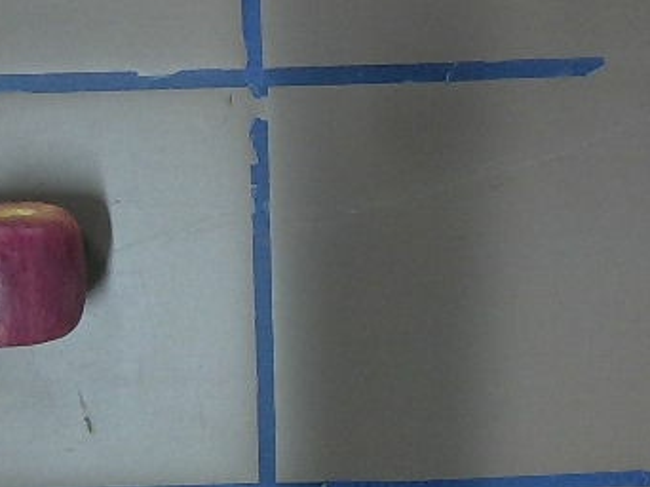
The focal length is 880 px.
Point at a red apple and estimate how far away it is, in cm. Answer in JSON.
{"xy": [8, 257], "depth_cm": 42.6}
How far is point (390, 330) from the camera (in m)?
0.499
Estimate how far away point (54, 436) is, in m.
0.511
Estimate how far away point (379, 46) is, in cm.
46.7
